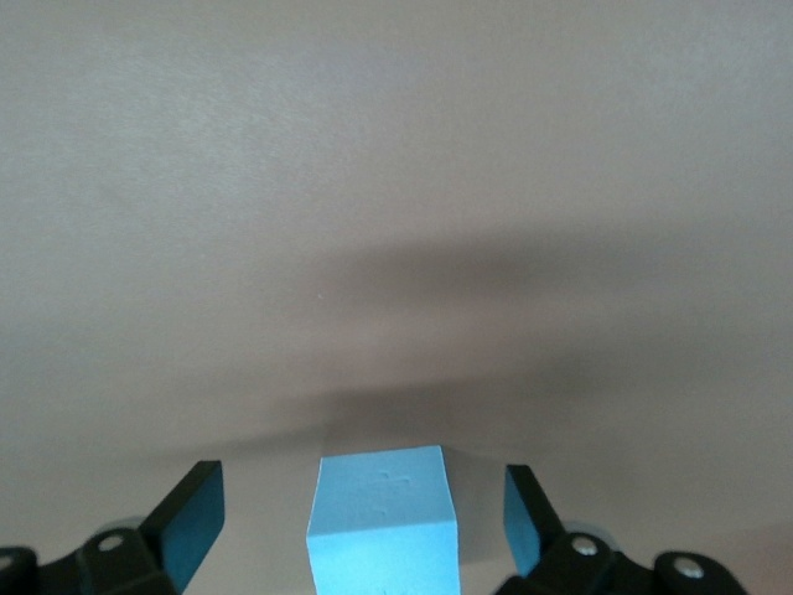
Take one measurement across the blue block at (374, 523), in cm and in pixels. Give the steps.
Actual size ≈ 5.9 cm
Endpoints: (309, 528), (455, 519)
Size in the image = √((455 − 309)² + (528 − 519)²) = 146 px
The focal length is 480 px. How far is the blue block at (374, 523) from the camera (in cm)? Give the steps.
Distance from the camera = focal length × actual size / size in the image = 480 × 5.9 / 146 = 19.4 cm
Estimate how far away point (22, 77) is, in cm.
20.2
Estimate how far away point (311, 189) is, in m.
0.217
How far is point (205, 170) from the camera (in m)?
0.213
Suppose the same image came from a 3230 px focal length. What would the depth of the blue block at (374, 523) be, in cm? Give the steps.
Distance from the camera = focal length × actual size / size in the image = 3230 × 5.9 / 146 = 130.5 cm
